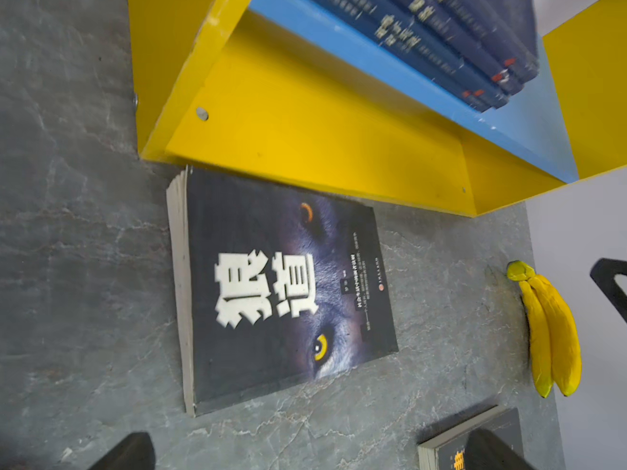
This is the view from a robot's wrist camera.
Query: Suppose we store range-from-camera for the navy book near column 362, row 6 and the black book near column 279, row 271. Which gets the maximum of the two ranges, the navy book near column 362, row 6 or the black book near column 279, row 271?
Result: The black book.
Query: Should the photographer's focus distance for the black book near column 279, row 271 be set farther or nearer compared with that for the navy book near column 362, row 6?
Result: Farther.
